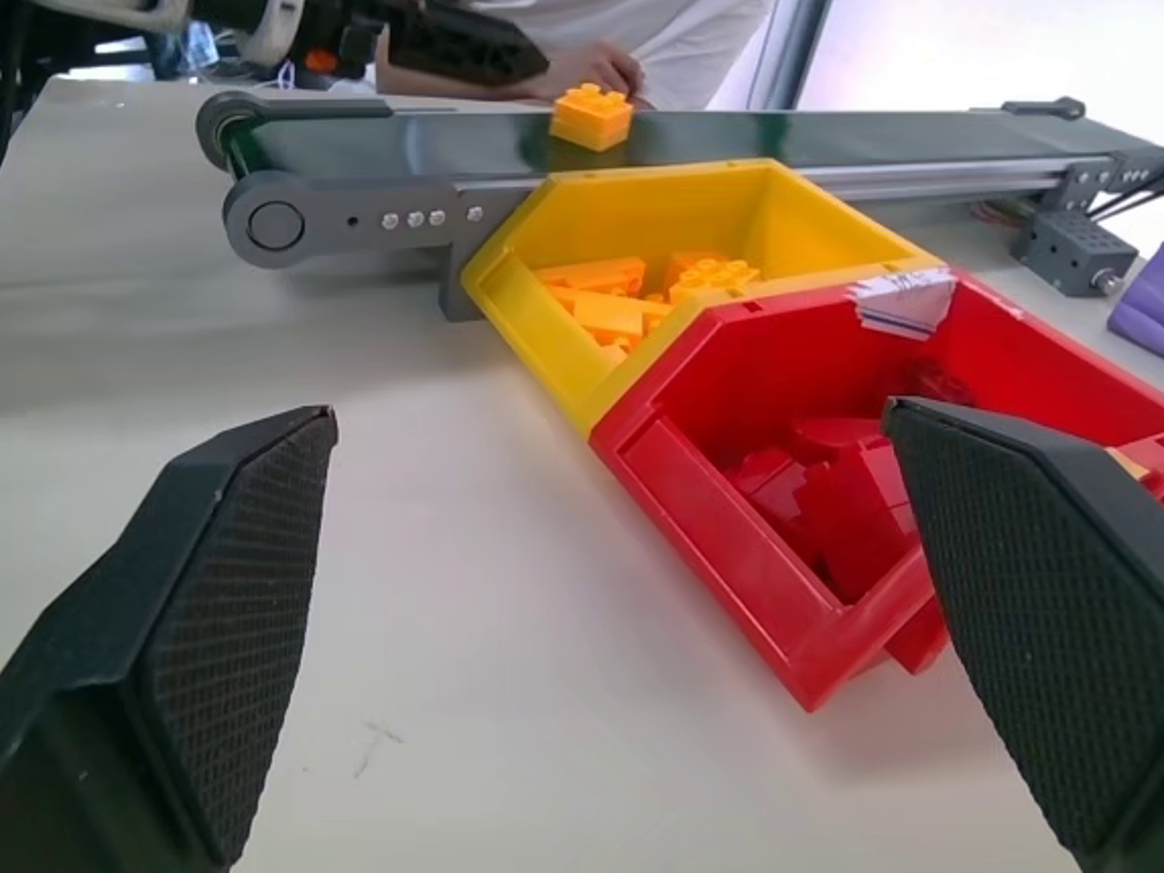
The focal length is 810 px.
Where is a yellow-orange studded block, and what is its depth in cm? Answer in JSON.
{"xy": [594, 120], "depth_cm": 41.3}
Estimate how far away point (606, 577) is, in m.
0.274
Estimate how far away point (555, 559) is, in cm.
27.8
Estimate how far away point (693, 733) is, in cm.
23.2
